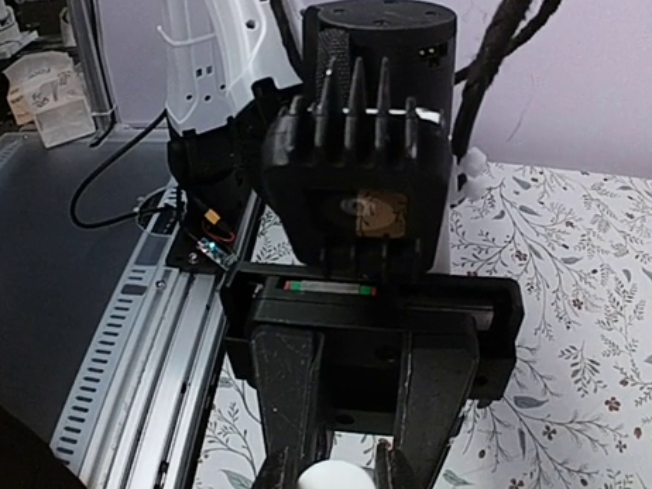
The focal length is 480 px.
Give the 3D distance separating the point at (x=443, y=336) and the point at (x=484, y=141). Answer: My estimate is 65.9 centimetres.
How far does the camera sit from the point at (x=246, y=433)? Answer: That's 38.6 centimetres.
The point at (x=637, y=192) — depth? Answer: 63.5 centimetres.
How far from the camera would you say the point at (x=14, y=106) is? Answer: The camera is 74.7 centimetres from the point at (x=14, y=106).
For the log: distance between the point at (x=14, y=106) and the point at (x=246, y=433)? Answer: They're about 75.5 centimetres apart.
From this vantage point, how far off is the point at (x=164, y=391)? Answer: Looks like 41.1 centimetres.
